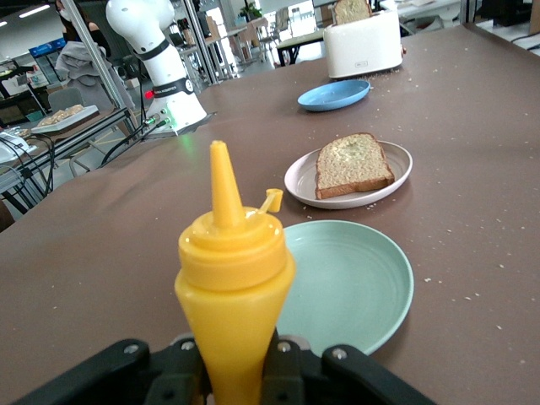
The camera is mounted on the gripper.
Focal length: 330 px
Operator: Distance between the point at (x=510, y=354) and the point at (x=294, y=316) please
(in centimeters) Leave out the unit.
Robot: 18.0
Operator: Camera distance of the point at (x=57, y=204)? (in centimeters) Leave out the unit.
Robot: 79.6
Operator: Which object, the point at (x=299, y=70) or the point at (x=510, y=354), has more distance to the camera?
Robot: point at (x=299, y=70)
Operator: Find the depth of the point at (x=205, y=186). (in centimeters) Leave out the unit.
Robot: 66.3
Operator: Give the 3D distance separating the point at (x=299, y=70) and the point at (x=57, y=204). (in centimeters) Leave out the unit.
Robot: 106.7
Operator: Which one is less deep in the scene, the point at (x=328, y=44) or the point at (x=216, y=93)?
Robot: point at (x=328, y=44)
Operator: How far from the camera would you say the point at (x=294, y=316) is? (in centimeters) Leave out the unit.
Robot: 32.8
